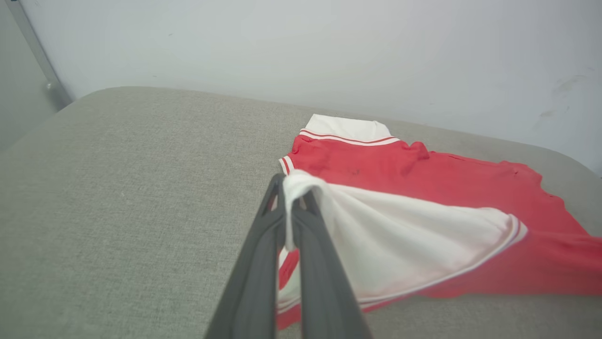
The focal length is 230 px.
1. Give me the range from the camera to the spot at pixel column 86, row 223. I need it in inches.
8.6
2. How far away does the spot at pixel column 384, row 179 sit from the point where this was shot? I need it in inches.
12.4
3. I want to know how far the spot at pixel column 127, row 136 is from the spot at pixel column 86, row 223. I need it in inches.
5.6
4. The spot at pixel column 183, row 43 to the spot at pixel column 384, row 179, how far? I need it in inches.
22.0
5. Does the spot at pixel column 127, row 136 appear deeper in the image than the spot at pixel column 159, row 231?
Yes
6. From the camera's point of view, is the spot at pixel column 509, row 119 more than 20 inches away?
Yes
